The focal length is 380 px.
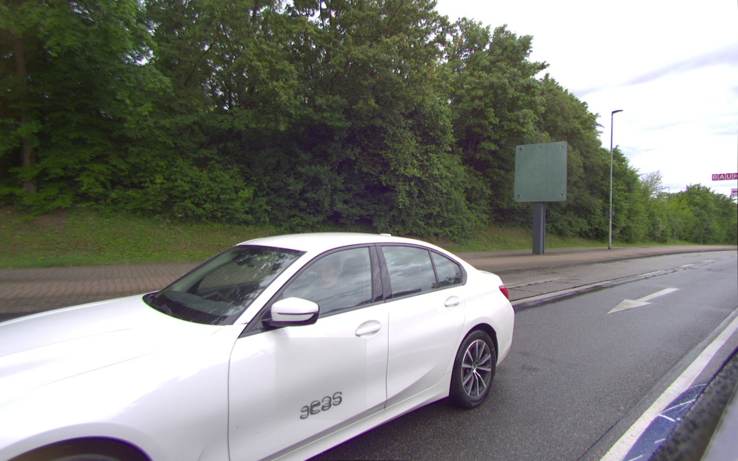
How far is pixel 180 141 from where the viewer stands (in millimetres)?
14939

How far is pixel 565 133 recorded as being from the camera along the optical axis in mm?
29566

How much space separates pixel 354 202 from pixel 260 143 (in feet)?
17.6

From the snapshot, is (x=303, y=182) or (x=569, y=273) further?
(x=303, y=182)

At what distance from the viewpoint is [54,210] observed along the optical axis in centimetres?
1385

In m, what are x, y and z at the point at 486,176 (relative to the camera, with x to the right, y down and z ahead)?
(9.26, -3.60, 28.78)

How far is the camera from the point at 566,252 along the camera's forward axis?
21916mm

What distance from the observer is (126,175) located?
15.3m

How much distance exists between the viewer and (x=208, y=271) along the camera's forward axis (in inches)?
128

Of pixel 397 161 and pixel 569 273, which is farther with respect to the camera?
pixel 397 161

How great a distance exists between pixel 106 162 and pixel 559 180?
21.4 metres

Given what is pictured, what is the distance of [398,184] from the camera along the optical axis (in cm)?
2064

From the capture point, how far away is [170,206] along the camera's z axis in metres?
15.6

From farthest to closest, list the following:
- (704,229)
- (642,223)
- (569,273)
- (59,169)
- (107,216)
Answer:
(704,229), (642,223), (59,169), (107,216), (569,273)

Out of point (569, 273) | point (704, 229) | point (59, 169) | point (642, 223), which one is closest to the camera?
point (569, 273)

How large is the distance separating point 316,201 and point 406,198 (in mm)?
4275

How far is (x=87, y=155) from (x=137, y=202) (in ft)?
7.18

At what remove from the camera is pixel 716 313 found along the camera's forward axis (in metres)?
6.99

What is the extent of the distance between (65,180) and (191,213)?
4569 millimetres

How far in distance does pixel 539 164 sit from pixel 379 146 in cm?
981

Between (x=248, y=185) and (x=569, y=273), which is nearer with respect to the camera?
(x=569, y=273)

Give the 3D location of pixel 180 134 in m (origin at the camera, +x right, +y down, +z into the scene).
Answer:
(-7.43, -3.56, 15.41)

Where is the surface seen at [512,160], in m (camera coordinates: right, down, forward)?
(11.64, -4.92, 29.93)
